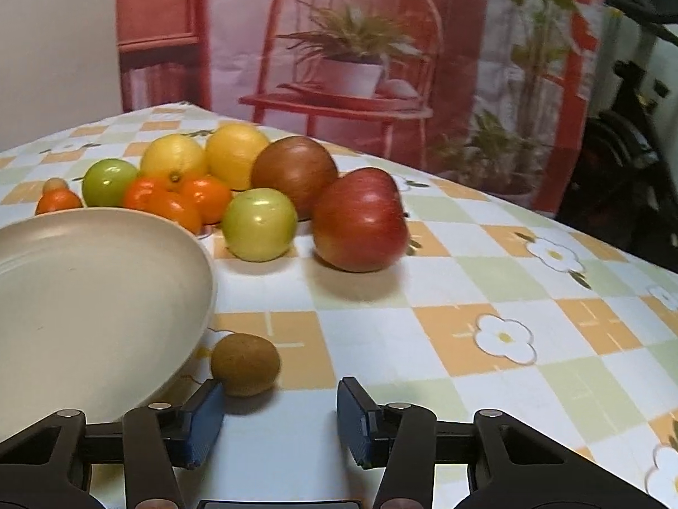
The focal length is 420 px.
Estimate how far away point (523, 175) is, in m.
1.008
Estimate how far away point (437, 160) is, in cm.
99.0
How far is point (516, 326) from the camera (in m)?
0.219
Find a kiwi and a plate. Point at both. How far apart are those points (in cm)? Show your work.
Kiwi: pixel (244, 364), depth ≈ 16.2 cm
Plate: pixel (42, 312), depth ≈ 21.1 cm
Difference in the image plane ≈ 12.3 cm
Depth difference = 21.1 - 16.2 = 4.9 cm
Distance = √(difference in the image plane² + depth difference²) = √(12.3² + 4.9²) = 13.2 cm
